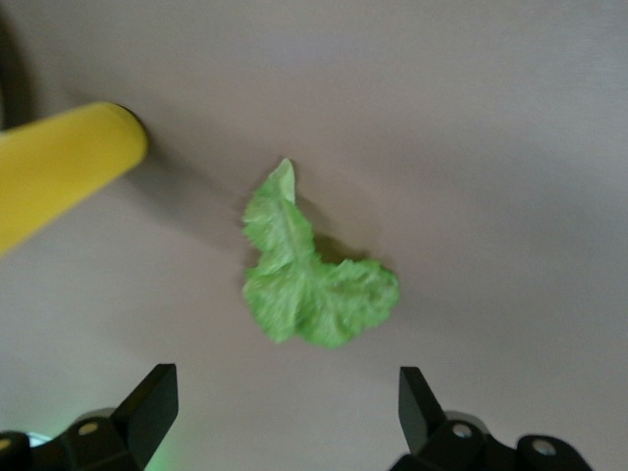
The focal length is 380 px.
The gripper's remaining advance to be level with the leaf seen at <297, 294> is 144 millimetres.
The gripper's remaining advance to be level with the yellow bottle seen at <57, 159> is 45 millimetres.
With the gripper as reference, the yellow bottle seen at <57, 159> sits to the left.
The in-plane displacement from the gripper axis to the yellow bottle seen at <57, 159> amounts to 124 millimetres left and 96 millimetres up.
